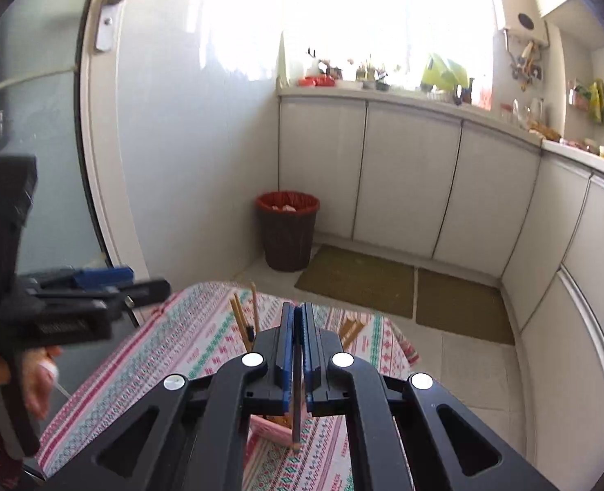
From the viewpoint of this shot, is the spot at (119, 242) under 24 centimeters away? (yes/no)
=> no
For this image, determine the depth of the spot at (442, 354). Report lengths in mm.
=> 727 millimeters
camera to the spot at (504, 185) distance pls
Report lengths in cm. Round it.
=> 79 centimeters
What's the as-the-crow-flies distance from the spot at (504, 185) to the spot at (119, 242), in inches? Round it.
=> 51 inches
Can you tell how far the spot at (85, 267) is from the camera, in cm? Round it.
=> 35 centimeters
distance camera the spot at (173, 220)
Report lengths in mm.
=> 677 millimeters
